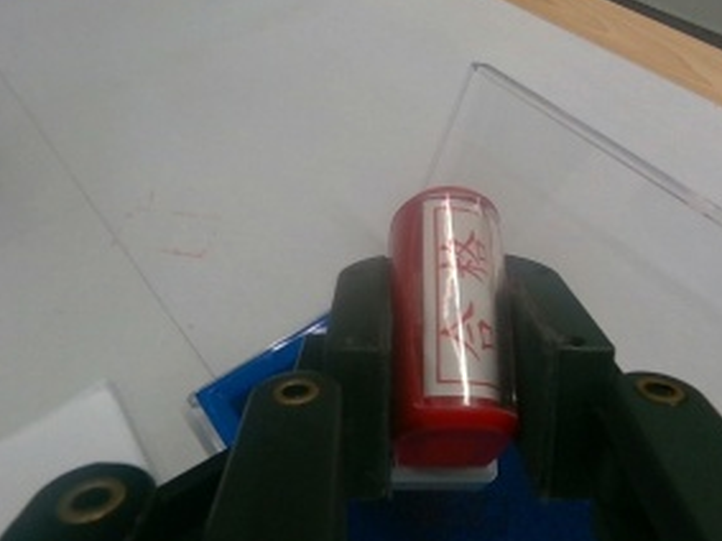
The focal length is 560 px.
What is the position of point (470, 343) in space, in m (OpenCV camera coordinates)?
(0.017, 0.011, 0.087)

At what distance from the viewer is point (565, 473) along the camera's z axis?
0.075 m

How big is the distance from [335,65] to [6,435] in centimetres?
24.9

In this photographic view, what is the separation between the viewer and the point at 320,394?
70mm

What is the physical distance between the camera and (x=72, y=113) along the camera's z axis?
1.014ft

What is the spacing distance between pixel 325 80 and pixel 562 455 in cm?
28.6

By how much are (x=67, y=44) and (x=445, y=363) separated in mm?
365

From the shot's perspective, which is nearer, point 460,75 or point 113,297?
point 113,297

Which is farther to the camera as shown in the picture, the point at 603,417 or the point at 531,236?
the point at 531,236

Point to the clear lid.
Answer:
[646, 274]

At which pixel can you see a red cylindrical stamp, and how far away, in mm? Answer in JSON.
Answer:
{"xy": [450, 317], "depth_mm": 89}

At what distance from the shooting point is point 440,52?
340 millimetres

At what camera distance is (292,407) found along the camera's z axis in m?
0.068

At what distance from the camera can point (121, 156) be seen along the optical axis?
0.285 m

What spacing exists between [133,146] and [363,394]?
0.256m

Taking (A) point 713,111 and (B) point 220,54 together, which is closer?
(A) point 713,111

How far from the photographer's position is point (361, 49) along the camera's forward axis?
0.342 m

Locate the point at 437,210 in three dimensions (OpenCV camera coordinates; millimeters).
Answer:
(14, -11, 102)

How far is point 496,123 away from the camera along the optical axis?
0.580 ft
